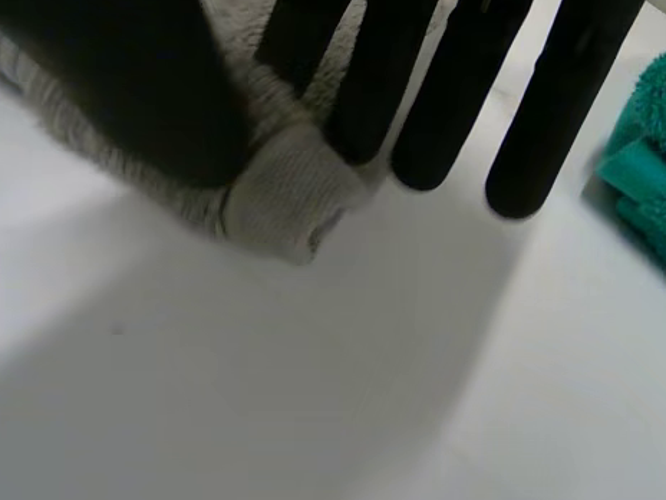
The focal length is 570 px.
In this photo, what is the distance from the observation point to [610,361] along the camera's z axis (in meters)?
0.155

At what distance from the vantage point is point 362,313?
131mm

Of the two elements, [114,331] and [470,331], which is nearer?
[114,331]

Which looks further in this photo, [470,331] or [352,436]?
[470,331]

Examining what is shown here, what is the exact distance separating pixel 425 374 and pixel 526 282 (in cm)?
5.2

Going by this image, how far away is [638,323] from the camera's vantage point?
0.558ft

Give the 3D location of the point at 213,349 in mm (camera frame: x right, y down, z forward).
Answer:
(-23, 19, 111)

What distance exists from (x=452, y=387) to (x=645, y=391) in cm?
6.2

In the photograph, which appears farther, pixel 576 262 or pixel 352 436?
pixel 576 262

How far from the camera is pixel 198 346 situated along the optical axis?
0.361 ft

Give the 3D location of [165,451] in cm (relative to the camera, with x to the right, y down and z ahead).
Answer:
(-2.8, 3.3, 9.6)

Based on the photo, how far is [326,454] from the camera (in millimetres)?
108

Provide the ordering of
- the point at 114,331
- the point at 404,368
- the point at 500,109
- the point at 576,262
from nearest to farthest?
the point at 114,331
the point at 404,368
the point at 576,262
the point at 500,109

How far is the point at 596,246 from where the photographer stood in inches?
7.37

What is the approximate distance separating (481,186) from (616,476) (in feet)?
0.293

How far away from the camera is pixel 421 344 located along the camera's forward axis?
0.133 meters

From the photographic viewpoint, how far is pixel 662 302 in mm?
182

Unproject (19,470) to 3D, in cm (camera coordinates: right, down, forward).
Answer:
(-4.7, 3.3, 8.6)

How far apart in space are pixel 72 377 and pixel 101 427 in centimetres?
1.0

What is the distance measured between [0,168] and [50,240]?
0.021 metres

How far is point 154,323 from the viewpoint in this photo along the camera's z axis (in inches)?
4.30

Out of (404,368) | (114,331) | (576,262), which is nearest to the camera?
(114,331)
